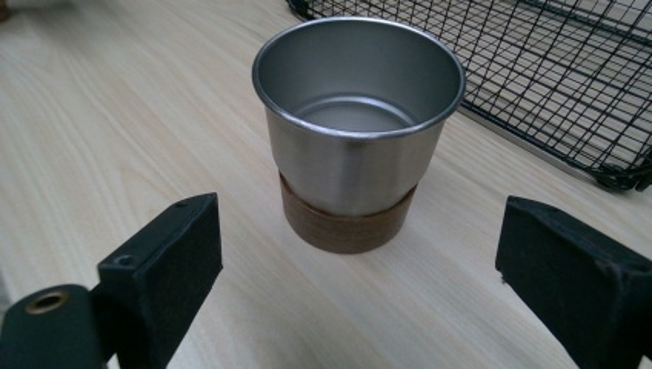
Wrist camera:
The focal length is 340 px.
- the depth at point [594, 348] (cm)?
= 6.4
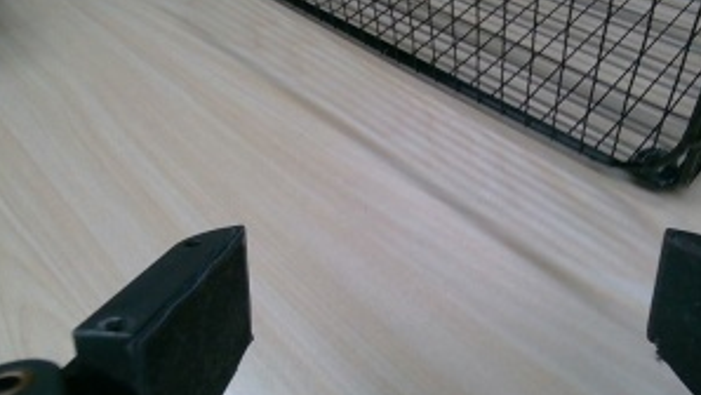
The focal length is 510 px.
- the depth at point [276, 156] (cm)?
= 24.9
